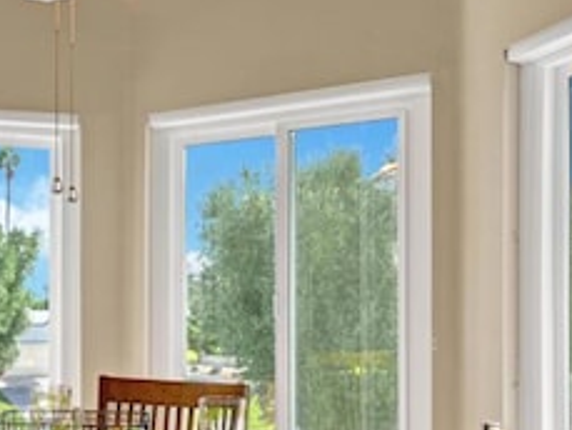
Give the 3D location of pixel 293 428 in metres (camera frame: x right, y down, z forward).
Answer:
(0.02, 0.77, 3.10)

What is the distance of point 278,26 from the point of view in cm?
316

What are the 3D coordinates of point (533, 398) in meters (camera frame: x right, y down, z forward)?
(0.70, 0.54, 2.64)

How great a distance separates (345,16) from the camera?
3.06 metres

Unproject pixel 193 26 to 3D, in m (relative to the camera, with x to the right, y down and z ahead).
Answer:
(-0.35, -0.69, 3.30)

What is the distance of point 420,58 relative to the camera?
9.71 ft

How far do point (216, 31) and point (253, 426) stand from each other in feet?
4.77

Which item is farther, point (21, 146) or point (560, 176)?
point (21, 146)

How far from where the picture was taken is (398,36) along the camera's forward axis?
2.99 meters

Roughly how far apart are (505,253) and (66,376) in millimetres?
1615

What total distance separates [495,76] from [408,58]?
32 cm

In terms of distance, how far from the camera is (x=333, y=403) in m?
3.06

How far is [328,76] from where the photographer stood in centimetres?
307

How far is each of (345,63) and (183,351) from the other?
46.9 inches

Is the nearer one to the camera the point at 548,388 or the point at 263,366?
the point at 548,388

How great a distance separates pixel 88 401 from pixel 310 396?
0.84 meters

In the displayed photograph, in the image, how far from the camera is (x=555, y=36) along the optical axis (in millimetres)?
2531

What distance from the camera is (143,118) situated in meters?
3.34

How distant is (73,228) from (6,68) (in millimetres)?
643

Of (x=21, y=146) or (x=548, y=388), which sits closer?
(x=548, y=388)

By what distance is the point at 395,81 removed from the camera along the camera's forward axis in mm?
2965
